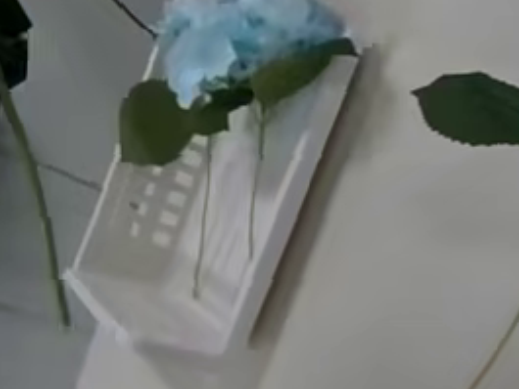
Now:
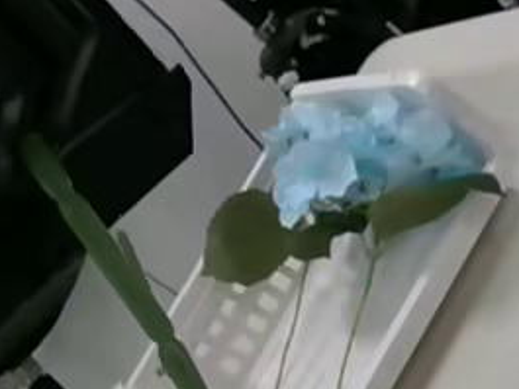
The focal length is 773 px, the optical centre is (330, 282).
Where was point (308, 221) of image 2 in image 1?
[205, 101]
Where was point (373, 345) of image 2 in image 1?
[272, 198]
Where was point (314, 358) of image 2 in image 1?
[229, 219]
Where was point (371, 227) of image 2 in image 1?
[257, 98]
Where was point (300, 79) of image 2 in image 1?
out of view
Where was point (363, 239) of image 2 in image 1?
[253, 110]
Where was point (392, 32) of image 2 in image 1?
out of view
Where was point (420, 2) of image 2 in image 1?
out of view
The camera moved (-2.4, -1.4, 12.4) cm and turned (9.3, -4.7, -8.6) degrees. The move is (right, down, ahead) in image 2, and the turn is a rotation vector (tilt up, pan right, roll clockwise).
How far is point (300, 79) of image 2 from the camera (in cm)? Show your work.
Same point in image 1: out of view, so can't triangulate
Depth ≈ 112.8 cm
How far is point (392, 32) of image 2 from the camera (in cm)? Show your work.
Same point in image 1: out of view, so can't triangulate
Depth ≈ 111.1 cm
